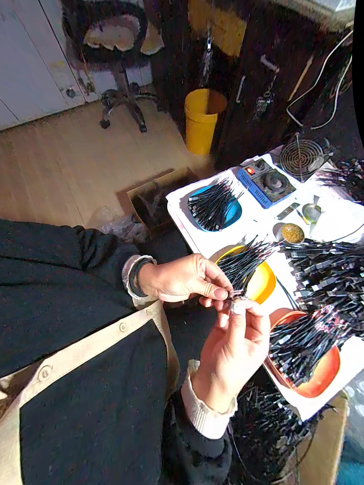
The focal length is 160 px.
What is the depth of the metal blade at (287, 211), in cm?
50.3
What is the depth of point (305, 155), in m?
0.488
